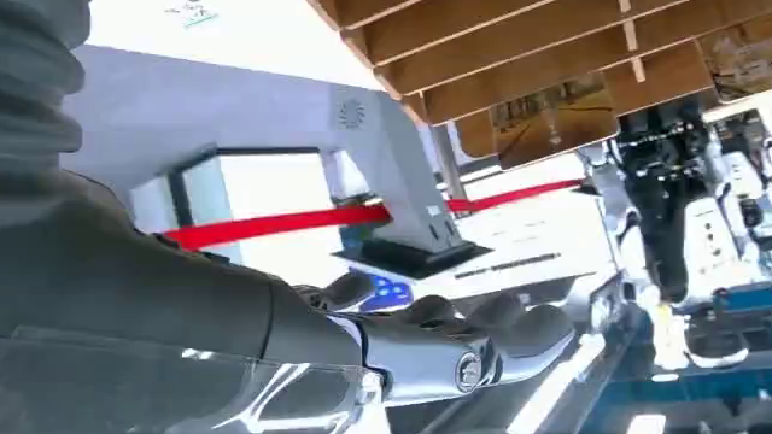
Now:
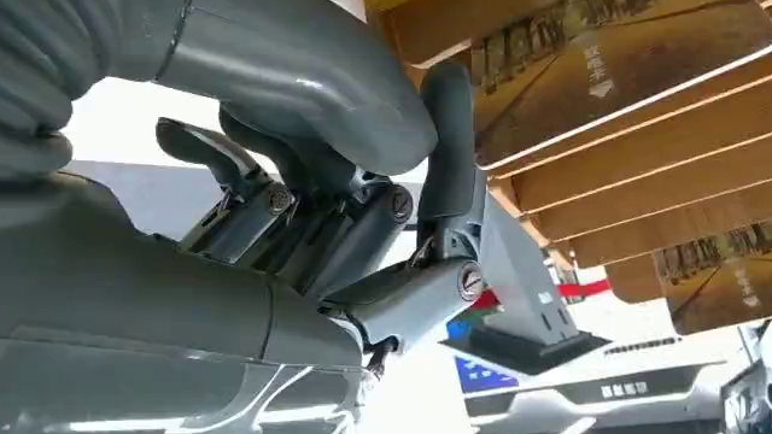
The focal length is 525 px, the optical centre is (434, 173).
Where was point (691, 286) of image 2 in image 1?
[514, 132]
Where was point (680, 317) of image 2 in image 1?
[503, 156]
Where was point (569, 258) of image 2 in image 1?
[420, 115]
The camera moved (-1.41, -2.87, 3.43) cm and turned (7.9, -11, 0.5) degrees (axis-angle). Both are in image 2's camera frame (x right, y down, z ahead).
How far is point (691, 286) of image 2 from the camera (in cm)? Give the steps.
Same point in image 1: (514, 132)
Lens distortion: small
Without the rotation = (514, 132) rotated by (-7.9, 11, -0.5) degrees = (622, 203)
Parallax in y = 203 − 286 = -83 px
Pixels from centre = 203 − 173 = 30 px
Depth = (focal length × move down − pixels from centre × move ahead) ÷ parallax = (525 × (-2.87) − 30 × 3.43) ÷ (-83) = (-1506.75 − 102.9) ÷ (-83) = -1609.65 ÷ (-83) = 19.4 cm
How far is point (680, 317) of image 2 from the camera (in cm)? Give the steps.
Same point in image 1: (503, 156)
Lens distortion: small
Without the rotation = (503, 156) rotated by (-7.9, 11, -0.5) degrees = (610, 229)
Parallax in y = 229 − 317 = -88 px
Pixels from centre = 229 − 173 = 56 px
Depth = (focal length × move down − pixels from centre × move ahead) ÷ parallax = (525 × (-2.87) − 56 × 3.43) ÷ (-88) = (-1506.75 − 192.08) ÷ (-88) = -1698.83 ÷ (-88) = 19.3 cm
